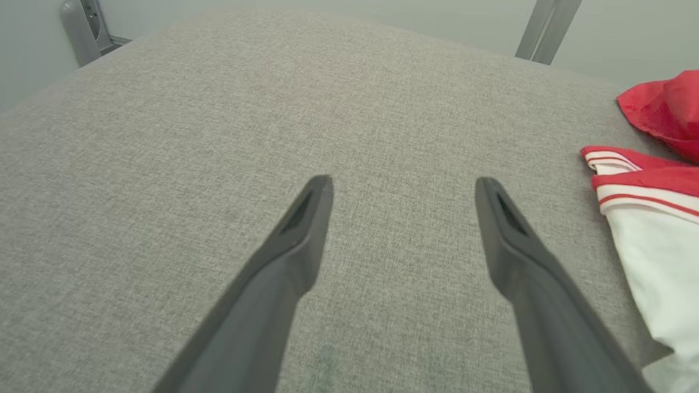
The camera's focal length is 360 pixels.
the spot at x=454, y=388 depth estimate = 15.3 centimetres
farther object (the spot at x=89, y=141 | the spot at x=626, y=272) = The spot at x=89, y=141
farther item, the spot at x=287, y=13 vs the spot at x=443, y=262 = The spot at x=287, y=13
